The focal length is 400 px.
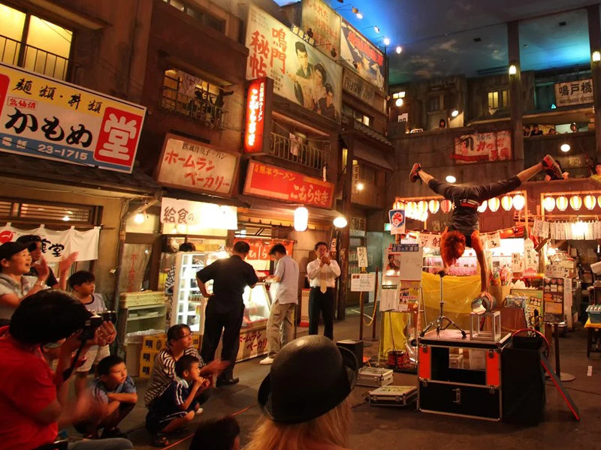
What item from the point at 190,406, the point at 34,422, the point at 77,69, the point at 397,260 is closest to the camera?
the point at 34,422

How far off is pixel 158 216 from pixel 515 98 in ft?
60.0

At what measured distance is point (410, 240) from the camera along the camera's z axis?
1548cm

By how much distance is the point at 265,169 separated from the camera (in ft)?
39.7

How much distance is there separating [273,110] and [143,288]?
6.97 m

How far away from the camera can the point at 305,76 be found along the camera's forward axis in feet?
47.5

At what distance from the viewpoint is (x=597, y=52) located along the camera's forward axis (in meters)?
18.8

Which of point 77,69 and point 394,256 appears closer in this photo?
point 77,69

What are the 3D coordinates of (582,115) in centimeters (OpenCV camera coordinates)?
(1603, -626, 2291)

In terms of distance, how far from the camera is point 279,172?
1262 centimetres

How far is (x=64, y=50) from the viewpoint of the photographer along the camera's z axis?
27.3 feet

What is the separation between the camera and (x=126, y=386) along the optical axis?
4.82 m

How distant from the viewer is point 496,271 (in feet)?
38.1

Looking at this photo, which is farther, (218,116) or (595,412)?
(218,116)

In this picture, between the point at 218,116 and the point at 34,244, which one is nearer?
the point at 34,244

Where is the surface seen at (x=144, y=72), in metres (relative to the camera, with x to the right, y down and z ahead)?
(-3.60, -3.53, 9.30)

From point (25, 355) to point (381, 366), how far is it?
299 inches

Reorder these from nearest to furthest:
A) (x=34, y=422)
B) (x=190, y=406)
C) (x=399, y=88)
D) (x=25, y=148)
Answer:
(x=34, y=422)
(x=190, y=406)
(x=25, y=148)
(x=399, y=88)

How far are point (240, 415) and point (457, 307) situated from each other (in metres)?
6.00

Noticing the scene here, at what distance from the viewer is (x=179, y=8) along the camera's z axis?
11.0 meters

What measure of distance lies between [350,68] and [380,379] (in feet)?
50.0

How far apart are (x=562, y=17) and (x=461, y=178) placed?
30.5 feet

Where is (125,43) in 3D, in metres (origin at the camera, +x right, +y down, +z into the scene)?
(-3.88, -4.01, 8.91)
